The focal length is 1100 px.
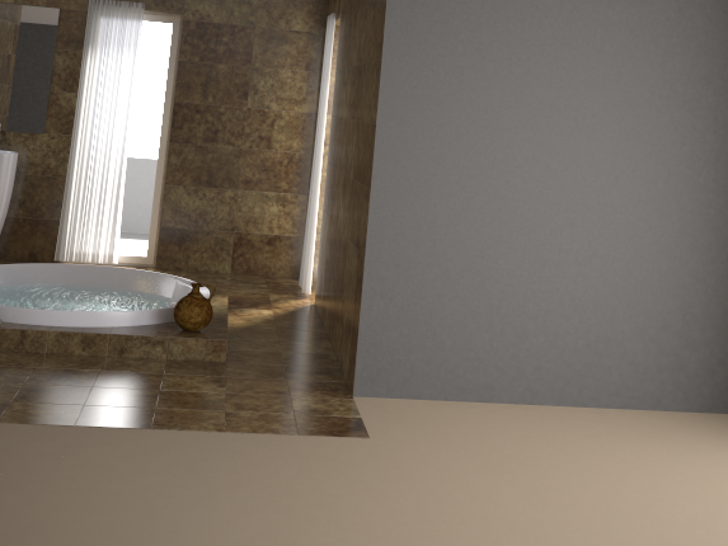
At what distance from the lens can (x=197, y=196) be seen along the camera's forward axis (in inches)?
383

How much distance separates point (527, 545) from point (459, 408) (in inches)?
71.0

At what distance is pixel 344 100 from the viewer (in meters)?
7.68

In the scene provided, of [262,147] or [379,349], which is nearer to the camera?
[379,349]

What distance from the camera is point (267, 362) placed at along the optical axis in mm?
6800

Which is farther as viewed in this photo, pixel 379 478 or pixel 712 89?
pixel 712 89

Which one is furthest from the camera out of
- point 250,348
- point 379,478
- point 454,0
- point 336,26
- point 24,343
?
point 336,26

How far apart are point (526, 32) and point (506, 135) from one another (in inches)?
23.0

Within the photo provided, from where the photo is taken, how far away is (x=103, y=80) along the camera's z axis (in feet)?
31.0

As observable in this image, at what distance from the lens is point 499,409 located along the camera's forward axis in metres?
6.19

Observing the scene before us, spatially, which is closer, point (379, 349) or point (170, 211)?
point (379, 349)

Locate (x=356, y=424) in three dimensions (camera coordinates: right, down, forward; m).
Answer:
(-0.03, 0.70, 5.70)

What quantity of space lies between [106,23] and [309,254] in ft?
8.83

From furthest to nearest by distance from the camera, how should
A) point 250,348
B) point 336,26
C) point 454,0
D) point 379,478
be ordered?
1. point 336,26
2. point 250,348
3. point 454,0
4. point 379,478

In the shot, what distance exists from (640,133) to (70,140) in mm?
5280

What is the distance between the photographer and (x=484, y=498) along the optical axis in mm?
4824

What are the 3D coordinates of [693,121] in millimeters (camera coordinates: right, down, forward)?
(1875, -833, 6221)

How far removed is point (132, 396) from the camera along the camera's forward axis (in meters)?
5.86

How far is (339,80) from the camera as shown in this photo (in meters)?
8.14

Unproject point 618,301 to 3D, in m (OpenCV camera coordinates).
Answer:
(1.41, 0.15, 6.32)

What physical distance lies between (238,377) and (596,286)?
202 cm

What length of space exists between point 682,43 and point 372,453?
284 centimetres

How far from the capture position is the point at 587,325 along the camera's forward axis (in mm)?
6316
